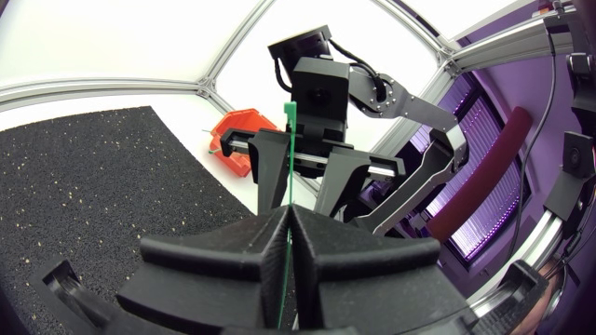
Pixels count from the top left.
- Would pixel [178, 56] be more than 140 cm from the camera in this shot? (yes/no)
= No
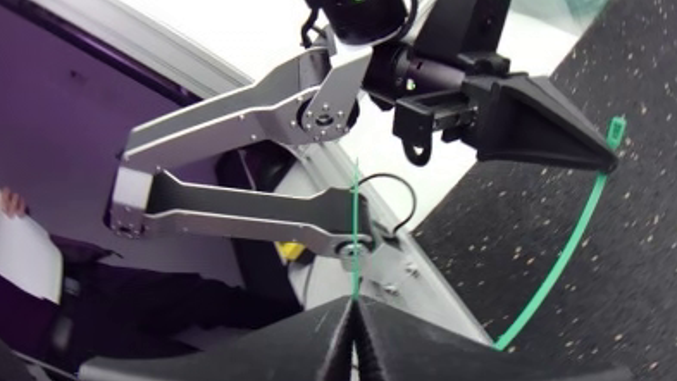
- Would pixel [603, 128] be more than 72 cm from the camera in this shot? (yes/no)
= No
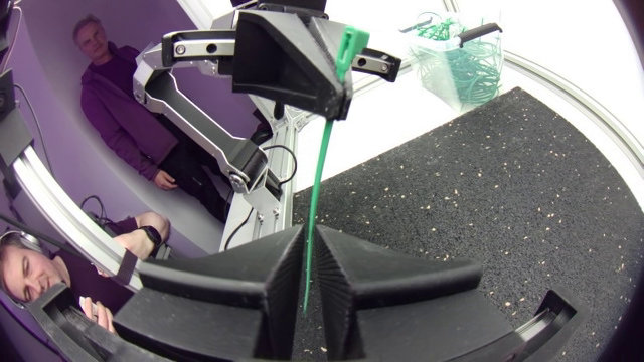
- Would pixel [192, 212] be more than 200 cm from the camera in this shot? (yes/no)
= No
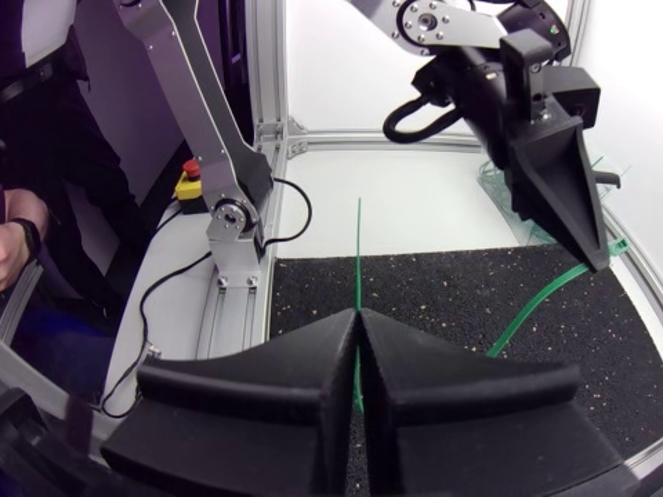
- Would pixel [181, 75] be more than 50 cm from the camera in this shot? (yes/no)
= No
